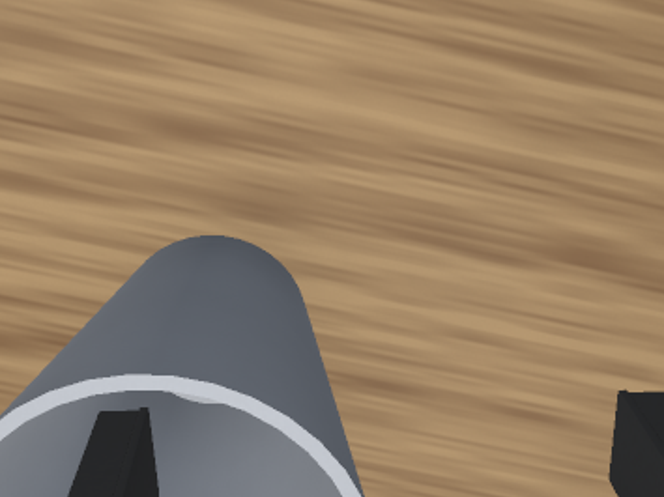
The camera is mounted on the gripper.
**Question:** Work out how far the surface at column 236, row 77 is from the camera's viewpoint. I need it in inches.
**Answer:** 9.5 inches

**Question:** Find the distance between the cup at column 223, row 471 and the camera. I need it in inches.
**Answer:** 9.5 inches

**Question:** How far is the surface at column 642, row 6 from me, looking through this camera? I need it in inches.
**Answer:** 9.4 inches

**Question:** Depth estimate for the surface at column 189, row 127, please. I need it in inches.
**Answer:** 9.6 inches

